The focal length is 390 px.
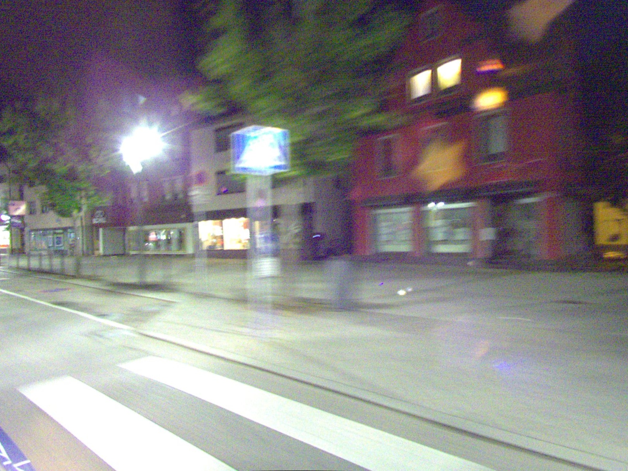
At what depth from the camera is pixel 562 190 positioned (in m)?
14.4

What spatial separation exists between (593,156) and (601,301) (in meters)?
16.7

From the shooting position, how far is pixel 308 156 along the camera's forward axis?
7759 millimetres

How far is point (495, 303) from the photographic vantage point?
28.5ft

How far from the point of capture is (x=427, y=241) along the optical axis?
1757 cm

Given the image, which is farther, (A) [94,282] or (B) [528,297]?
(A) [94,282]

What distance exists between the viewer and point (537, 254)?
14.3 meters

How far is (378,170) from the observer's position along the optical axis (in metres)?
18.9

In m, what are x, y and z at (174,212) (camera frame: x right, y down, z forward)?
(-10.07, -1.61, 27.86)

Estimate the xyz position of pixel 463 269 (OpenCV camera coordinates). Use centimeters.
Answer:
(564, 126, 1505)

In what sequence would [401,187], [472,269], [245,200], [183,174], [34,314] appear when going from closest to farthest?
[34,314], [472,269], [401,187], [245,200], [183,174]

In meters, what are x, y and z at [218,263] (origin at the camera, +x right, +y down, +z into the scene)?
(-5.52, 1.56, 22.55)

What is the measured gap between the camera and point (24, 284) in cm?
1393

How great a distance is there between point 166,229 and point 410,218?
18102 millimetres

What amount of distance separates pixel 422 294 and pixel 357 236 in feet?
38.6

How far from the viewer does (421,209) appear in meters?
17.3

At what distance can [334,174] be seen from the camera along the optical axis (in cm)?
917

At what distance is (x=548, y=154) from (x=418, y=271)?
19.6 feet

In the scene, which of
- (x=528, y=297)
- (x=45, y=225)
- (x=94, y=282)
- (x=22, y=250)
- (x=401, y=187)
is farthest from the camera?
(x=22, y=250)

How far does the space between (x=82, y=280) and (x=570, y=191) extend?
1830 cm

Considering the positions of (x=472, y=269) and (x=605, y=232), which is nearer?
(x=472, y=269)

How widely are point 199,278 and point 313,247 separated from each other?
7924 millimetres

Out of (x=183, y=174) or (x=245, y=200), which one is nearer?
(x=245, y=200)
